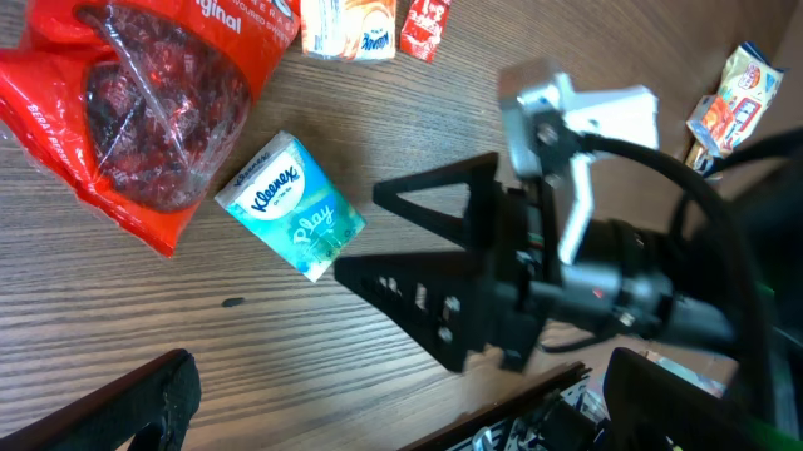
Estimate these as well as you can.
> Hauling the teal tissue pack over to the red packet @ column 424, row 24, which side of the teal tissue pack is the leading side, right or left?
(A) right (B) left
(A) right
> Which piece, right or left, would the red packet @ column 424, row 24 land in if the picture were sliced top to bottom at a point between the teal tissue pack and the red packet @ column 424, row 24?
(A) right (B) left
(A) right
